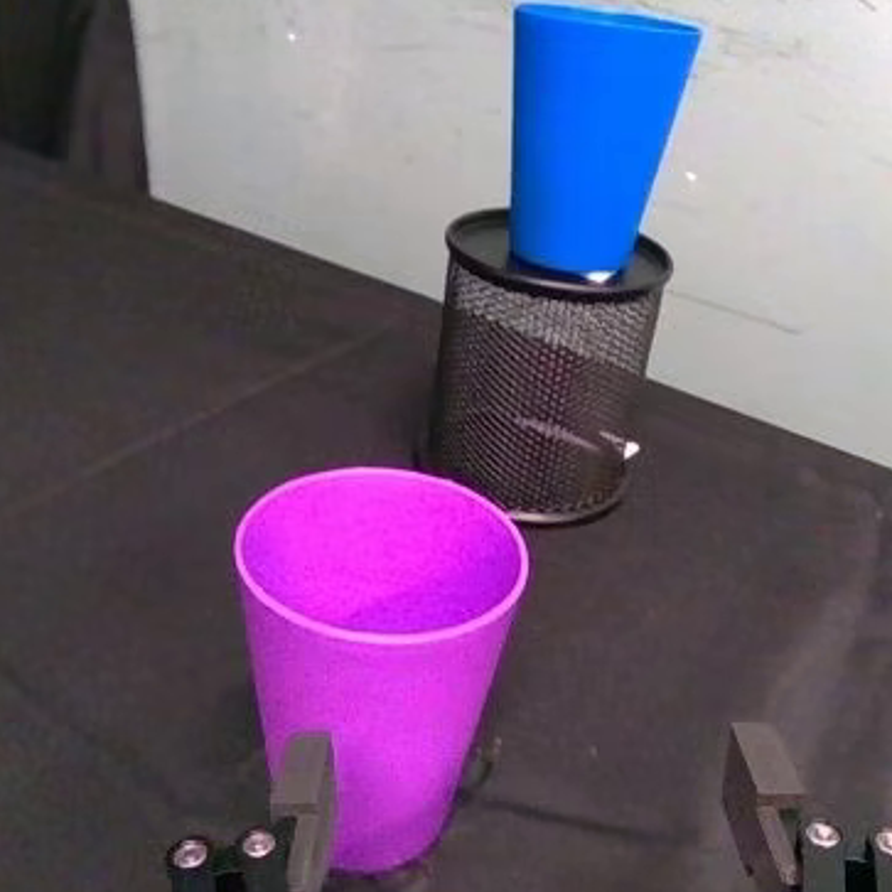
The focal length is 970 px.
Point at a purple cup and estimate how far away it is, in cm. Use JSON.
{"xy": [382, 576], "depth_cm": 25.1}
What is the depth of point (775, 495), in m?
0.416
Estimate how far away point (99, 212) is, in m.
0.622
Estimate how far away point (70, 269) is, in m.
0.536
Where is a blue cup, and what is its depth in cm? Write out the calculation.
Position in the image: (600, 77)
Opposite edges: (512, 131), (661, 152)
Apparent span = √((661 - 512)² + (152 - 131)²) = 150 px
Physical span ≈ 5.0 cm
Depth = focal length · physical span / apparent span = 970 · 5.0 / 150 = 32.3 cm
